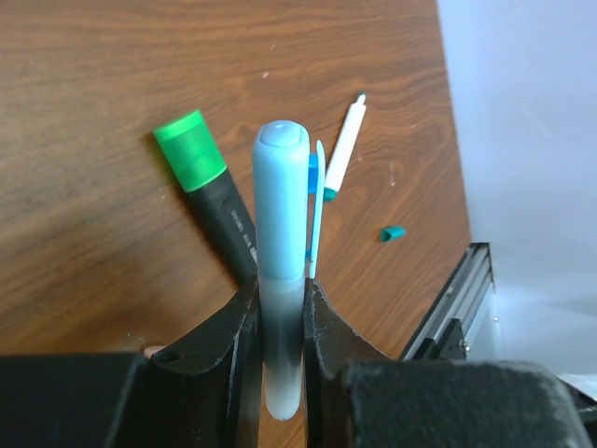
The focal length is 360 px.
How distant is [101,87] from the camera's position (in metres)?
0.16

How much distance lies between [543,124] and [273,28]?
0.45m

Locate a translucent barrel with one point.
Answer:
[280,243]

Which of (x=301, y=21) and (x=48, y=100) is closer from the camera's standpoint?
(x=48, y=100)

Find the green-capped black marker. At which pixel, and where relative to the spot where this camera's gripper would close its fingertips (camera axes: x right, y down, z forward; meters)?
(210, 196), offset (-0.039, -0.040, 0.034)

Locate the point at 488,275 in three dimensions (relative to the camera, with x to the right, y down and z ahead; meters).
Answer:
(0.321, 0.085, 0.630)

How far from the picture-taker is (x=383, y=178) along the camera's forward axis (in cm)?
35.2

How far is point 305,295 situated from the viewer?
4.68 inches

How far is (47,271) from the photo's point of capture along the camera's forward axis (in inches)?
5.51

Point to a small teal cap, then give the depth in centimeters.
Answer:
[392, 232], 34.5 centimeters

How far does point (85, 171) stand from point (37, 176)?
0.056ft

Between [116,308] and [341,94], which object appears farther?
[341,94]

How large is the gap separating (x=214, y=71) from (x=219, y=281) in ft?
0.38

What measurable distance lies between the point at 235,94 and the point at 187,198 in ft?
0.24

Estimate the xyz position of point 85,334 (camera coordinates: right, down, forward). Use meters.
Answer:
(-0.091, 0.045, 0.150)

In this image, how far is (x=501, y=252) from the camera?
2.033ft

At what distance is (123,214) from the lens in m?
0.16

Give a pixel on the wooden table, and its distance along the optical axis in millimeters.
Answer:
[93, 93], 154 millimeters

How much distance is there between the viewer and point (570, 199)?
52.8 cm

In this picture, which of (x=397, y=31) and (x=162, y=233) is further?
(x=397, y=31)

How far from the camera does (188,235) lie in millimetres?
188
